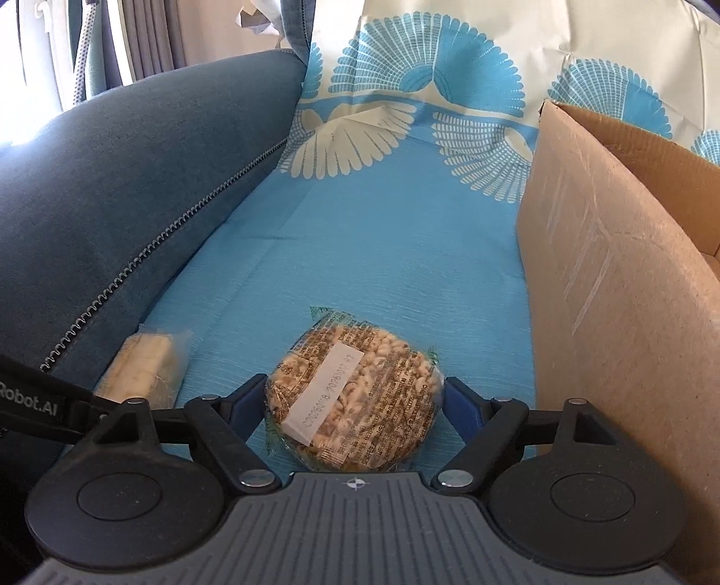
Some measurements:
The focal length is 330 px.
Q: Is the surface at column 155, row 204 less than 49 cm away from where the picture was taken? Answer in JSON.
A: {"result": true}
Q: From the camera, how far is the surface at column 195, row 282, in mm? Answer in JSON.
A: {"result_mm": 256}
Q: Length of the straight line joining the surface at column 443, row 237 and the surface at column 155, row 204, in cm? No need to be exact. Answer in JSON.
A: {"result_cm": 25}
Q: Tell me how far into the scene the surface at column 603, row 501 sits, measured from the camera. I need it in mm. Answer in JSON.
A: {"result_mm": 41}
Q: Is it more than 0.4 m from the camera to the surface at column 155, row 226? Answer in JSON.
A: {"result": false}
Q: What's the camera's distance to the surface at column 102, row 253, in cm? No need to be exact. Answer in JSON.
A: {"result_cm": 19}
